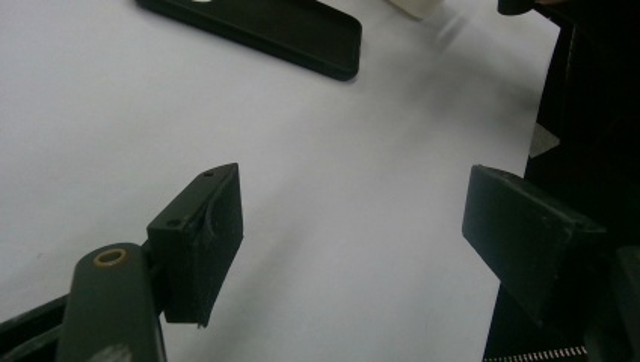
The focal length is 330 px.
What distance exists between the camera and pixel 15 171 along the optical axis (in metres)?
0.14

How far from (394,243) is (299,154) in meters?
0.08

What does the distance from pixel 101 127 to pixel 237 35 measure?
112mm

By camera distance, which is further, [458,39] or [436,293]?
[458,39]

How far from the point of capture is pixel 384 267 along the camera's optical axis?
17.6 centimetres

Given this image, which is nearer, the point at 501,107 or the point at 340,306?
the point at 340,306

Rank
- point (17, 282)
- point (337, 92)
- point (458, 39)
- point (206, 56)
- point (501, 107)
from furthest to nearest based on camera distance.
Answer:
1. point (458, 39)
2. point (501, 107)
3. point (337, 92)
4. point (206, 56)
5. point (17, 282)

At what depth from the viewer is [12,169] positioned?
5.62 inches

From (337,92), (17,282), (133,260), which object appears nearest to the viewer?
(133,260)

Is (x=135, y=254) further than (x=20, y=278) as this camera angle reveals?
No

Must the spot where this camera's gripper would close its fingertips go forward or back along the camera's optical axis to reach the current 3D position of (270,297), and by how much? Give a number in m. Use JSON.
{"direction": "forward", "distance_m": 0.038}

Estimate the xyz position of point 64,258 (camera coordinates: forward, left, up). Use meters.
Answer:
(0.131, 0.104, -0.031)

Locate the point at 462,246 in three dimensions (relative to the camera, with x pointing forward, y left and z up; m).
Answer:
(0.201, -0.088, -0.040)

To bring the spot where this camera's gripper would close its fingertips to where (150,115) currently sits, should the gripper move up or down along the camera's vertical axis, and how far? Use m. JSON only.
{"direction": "up", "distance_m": 0.038}

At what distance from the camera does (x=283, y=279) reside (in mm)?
156

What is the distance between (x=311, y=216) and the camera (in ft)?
0.59

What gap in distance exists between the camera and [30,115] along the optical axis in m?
0.16

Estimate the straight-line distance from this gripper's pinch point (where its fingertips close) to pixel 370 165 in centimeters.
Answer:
10.4

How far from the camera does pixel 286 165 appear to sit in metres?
0.19

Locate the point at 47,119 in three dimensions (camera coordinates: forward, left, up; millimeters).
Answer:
(159, 134, 30)

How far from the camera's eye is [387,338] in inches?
6.17

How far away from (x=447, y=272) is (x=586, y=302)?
0.12 m

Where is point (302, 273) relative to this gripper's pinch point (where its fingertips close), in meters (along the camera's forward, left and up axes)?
(0.049, 0.018, -0.043)

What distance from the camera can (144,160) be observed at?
0.16m

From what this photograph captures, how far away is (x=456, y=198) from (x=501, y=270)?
142mm

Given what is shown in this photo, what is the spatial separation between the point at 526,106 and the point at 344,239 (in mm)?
254

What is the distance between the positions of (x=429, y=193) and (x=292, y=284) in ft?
0.37
